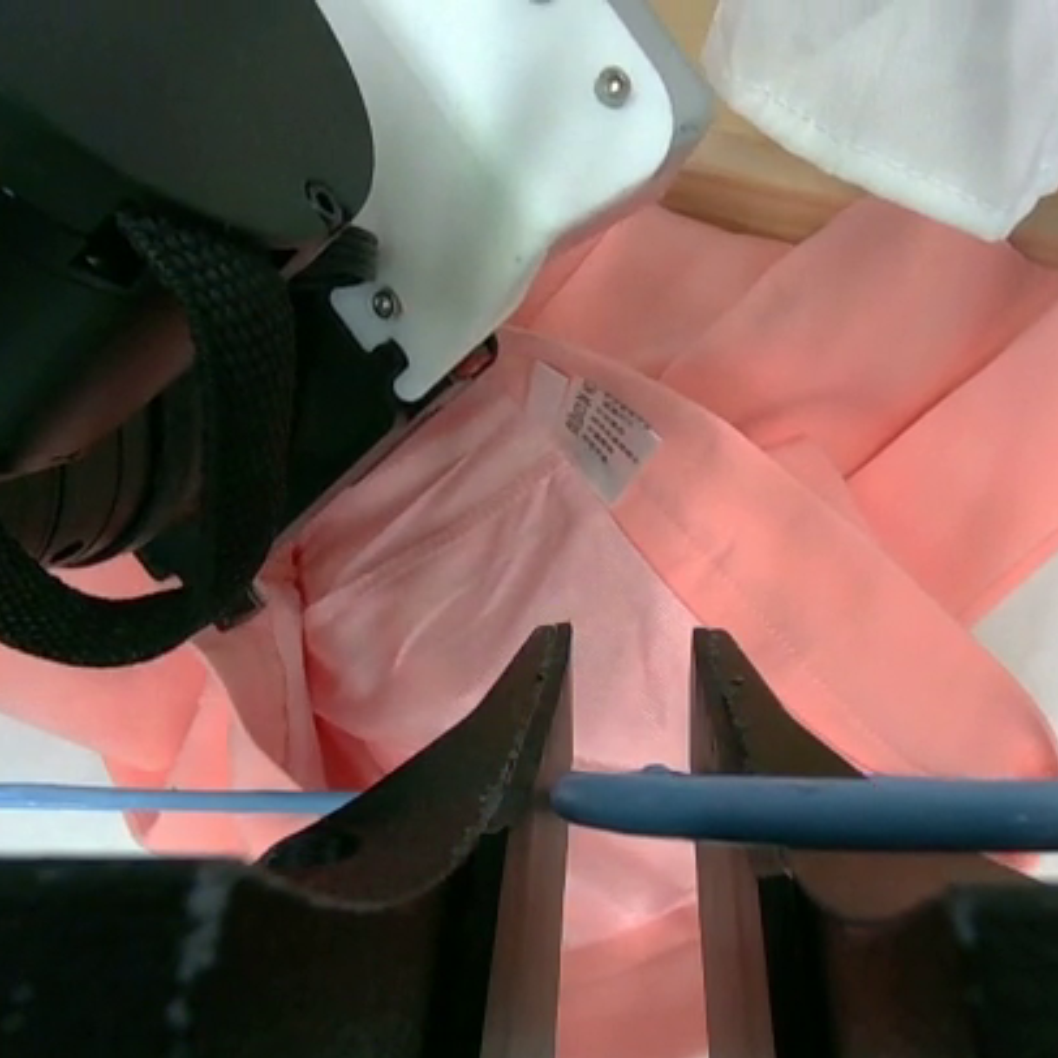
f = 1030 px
- depth of the white label: 11 inches
